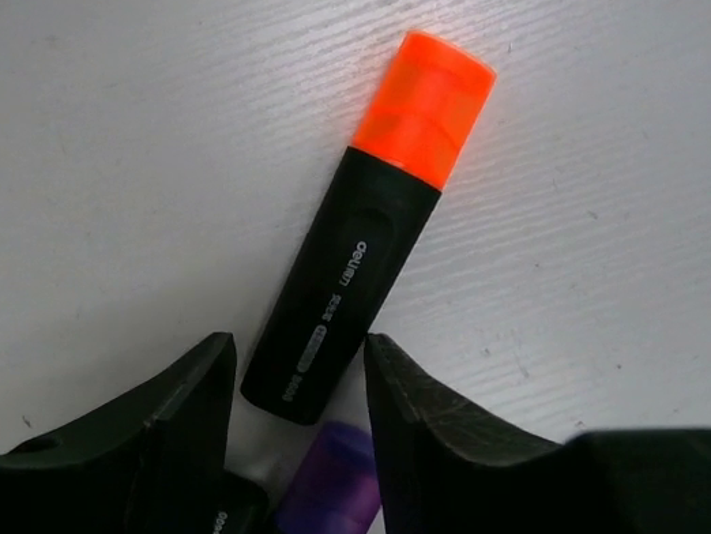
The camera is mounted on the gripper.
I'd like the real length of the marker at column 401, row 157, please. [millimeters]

103 mm

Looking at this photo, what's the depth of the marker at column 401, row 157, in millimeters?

129 mm

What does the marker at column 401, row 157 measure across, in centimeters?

2.6 cm

